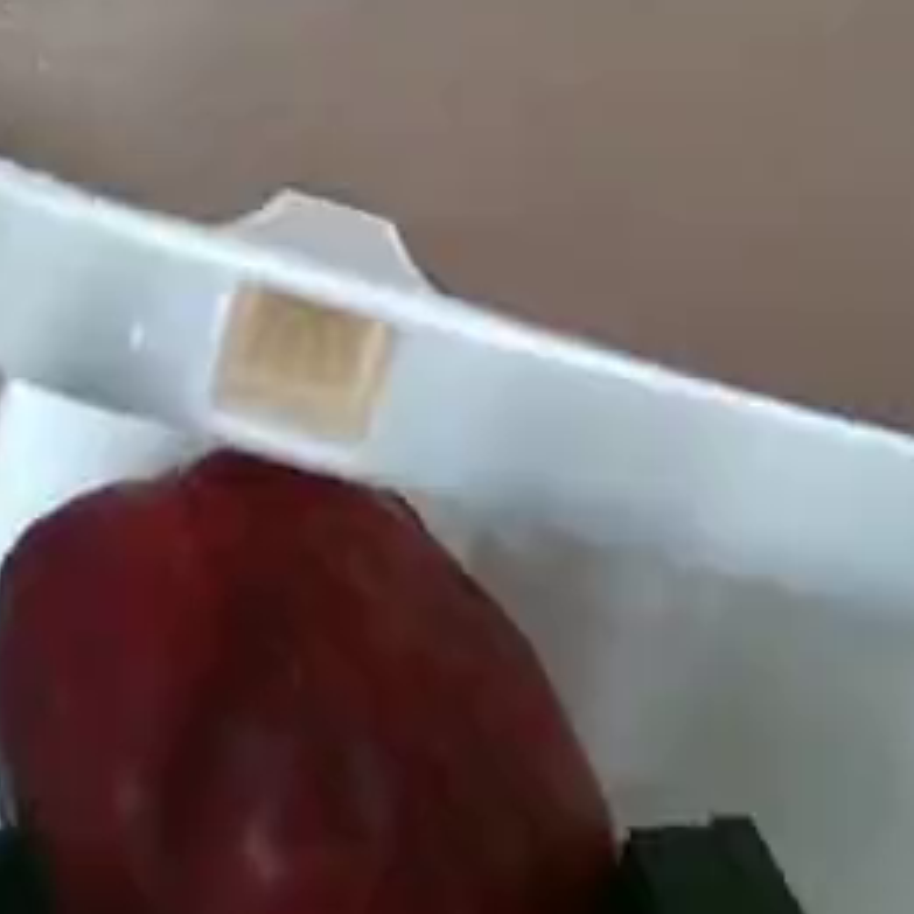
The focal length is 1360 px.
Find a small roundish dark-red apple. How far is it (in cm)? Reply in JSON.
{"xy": [281, 845], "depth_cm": 11.7}
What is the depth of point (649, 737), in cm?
20.4
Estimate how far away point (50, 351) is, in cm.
8.4
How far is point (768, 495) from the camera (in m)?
0.083
